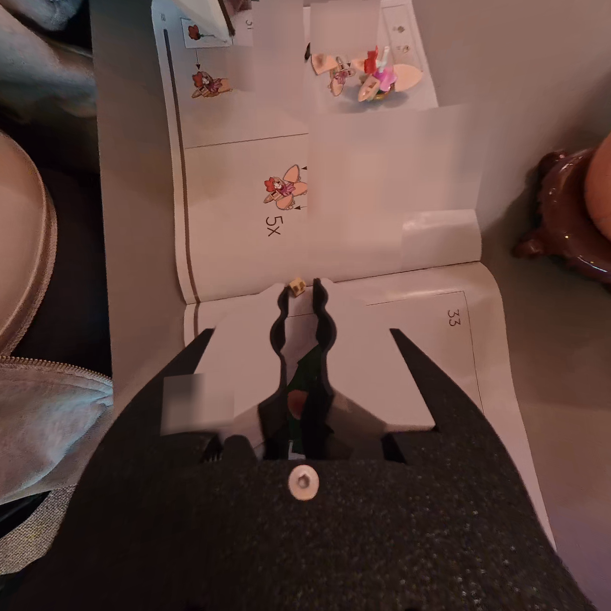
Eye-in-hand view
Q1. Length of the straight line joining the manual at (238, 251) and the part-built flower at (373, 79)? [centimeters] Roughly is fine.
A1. ~13 centimetres.

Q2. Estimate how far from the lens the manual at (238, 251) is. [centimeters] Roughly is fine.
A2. ~15 centimetres.

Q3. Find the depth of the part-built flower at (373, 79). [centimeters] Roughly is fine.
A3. ~16 centimetres.

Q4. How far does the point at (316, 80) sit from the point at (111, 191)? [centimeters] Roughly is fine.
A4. ~15 centimetres.

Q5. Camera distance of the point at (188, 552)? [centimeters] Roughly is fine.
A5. ~4 centimetres.

